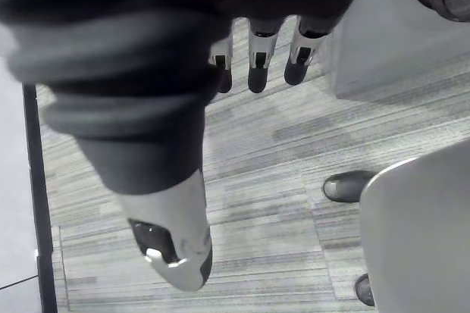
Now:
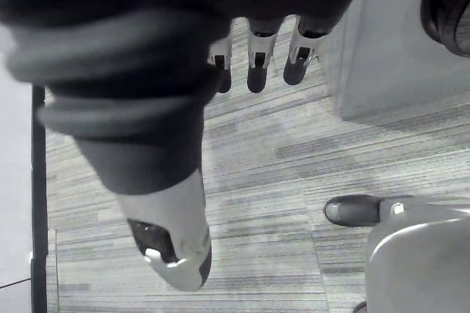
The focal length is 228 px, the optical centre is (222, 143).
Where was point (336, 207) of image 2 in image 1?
[334, 184]
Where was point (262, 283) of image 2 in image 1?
[266, 262]
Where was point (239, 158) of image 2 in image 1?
[237, 143]
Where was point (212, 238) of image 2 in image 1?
[214, 224]
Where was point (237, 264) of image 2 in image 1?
[240, 246]
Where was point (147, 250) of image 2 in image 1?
on the gripper
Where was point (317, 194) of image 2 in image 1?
[315, 173]
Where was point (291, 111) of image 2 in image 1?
[286, 93]
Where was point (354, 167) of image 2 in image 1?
[350, 145]
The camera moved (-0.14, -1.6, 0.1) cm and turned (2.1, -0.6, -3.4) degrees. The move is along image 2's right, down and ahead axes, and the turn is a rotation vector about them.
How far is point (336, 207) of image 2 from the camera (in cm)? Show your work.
In image 1: (334, 184)
Lens distortion: small
With the camera's turn undone = (334, 184) rotated by (-2.1, 0.6, 3.4) degrees = (335, 200)
Parallax in y = 200 - 207 = -7 px, too small to triangulate
Depth ≈ 52.9 cm
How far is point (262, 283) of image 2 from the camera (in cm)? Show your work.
In image 1: (266, 262)
Lens distortion: small
With the camera's turn undone = (266, 262) rotated by (-2.1, 0.6, 3.4) degrees = (262, 276)
Parallax in y = 276 - 283 = -7 px, too small to triangulate
Depth ≈ 58.0 cm
